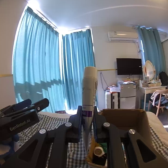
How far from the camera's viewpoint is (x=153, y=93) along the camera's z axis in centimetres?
131.5

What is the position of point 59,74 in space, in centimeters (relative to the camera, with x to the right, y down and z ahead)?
(-65.9, -24.1, 217.4)

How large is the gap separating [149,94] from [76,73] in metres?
1.95

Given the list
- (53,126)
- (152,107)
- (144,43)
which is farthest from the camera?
(144,43)

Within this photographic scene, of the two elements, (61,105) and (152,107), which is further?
(61,105)

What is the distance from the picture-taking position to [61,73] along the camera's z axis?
226.7 centimetres

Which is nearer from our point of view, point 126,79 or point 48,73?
point 48,73

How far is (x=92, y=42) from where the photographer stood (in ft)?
6.90

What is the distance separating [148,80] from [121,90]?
91.6 cm

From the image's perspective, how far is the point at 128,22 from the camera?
5.245 feet

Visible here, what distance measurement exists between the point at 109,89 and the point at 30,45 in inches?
72.72

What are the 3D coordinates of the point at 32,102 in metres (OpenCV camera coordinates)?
(-0.807, 0.278, 1.132)

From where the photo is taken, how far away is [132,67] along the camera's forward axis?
1.86 m

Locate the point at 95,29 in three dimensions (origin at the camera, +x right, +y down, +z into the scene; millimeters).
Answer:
(318, -1579, 2043)

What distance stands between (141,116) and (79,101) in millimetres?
2123

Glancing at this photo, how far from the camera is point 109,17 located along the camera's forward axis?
60.82 inches

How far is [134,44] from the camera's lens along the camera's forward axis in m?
1.84

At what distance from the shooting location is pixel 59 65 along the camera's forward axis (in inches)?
85.40

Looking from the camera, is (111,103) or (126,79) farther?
(126,79)

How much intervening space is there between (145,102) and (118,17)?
2158 mm

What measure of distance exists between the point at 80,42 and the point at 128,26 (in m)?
1.55

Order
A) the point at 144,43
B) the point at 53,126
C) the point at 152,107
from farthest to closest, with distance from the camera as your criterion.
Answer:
the point at 144,43 → the point at 152,107 → the point at 53,126

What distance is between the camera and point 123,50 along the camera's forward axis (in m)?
1.93
